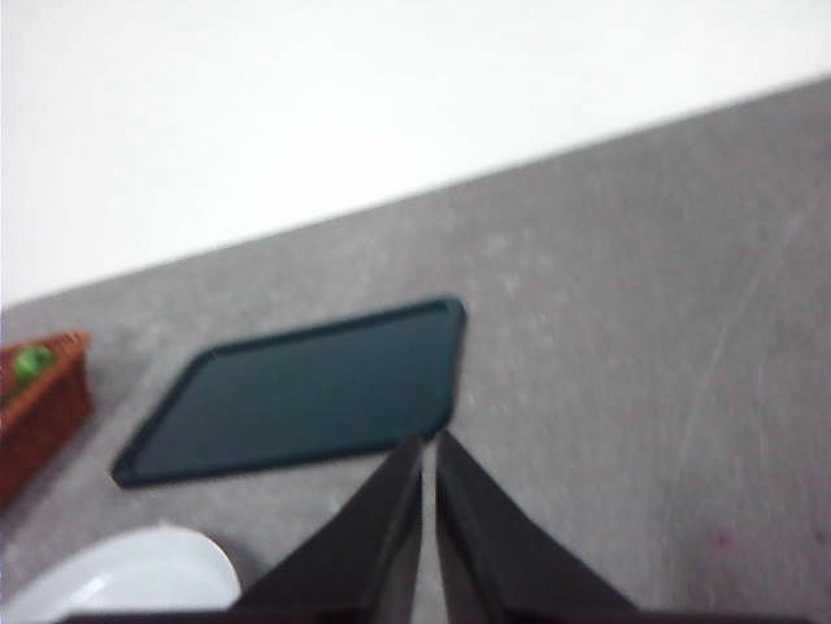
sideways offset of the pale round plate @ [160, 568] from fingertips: left: 15.5cm
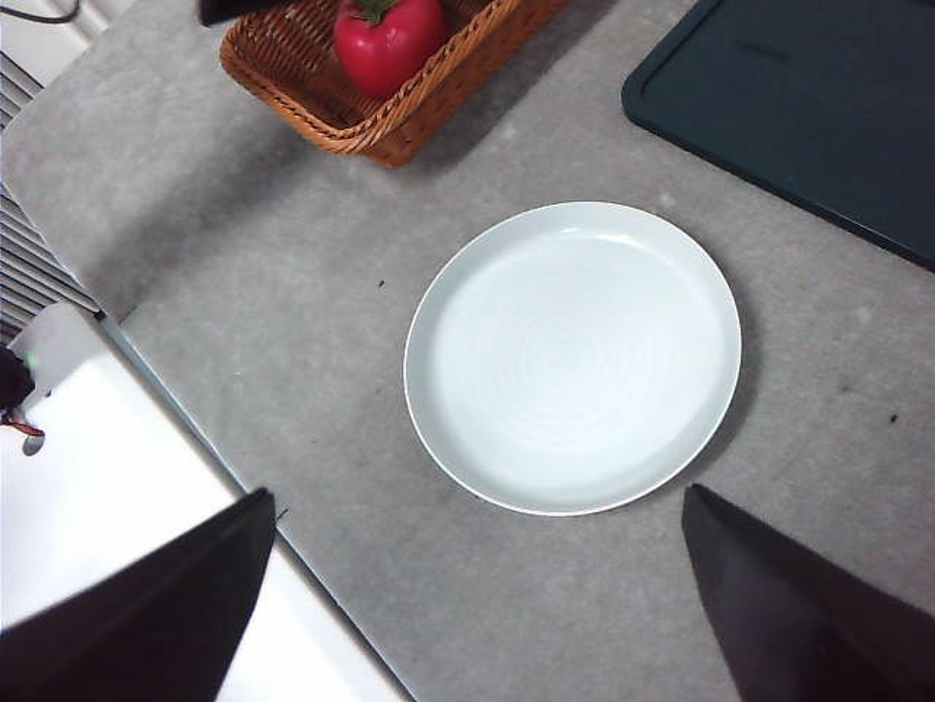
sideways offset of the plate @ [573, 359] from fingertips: right: 5.3cm
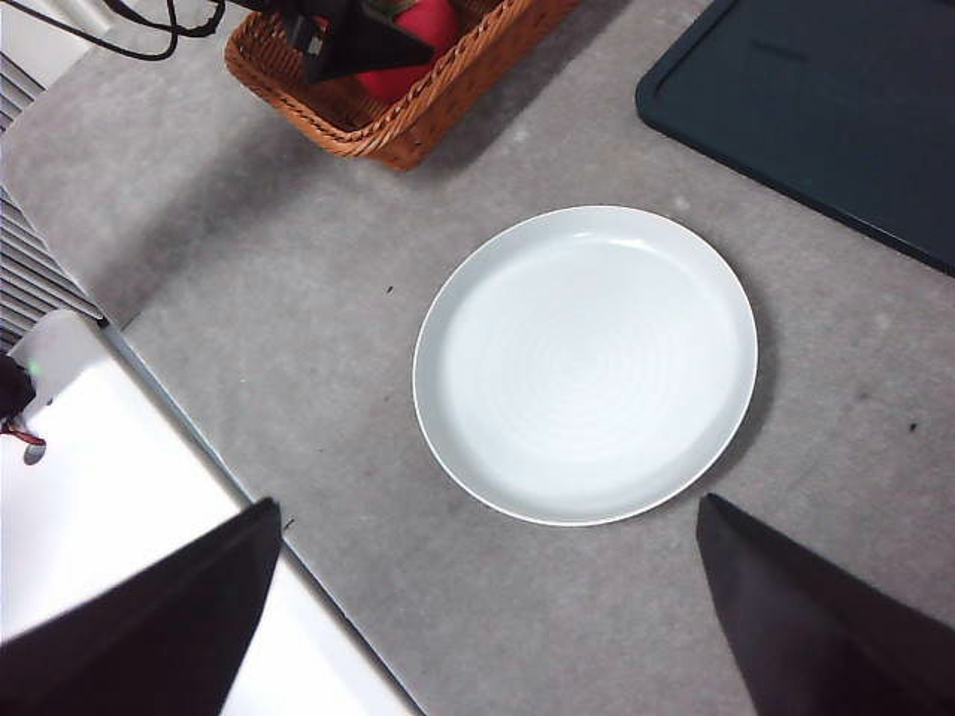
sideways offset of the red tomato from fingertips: left: 6.4cm
